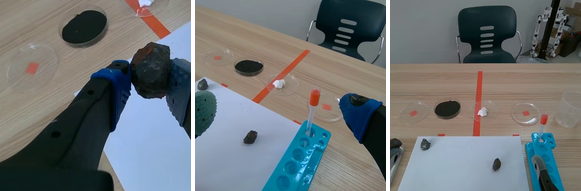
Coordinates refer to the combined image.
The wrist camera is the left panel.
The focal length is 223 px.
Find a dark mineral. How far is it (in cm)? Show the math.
Pixel: (151, 65)
Edge pixels: (150, 42), (150, 98)
Apparent span = 98 - 42 = 56 px
Physical span ≈ 3.4 cm
Depth = focal length · physical span / apparent span = 223 · 3.4 / 56 = 13.5 cm
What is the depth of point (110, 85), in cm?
11.0
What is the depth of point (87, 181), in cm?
5.2
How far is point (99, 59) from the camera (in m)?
0.355
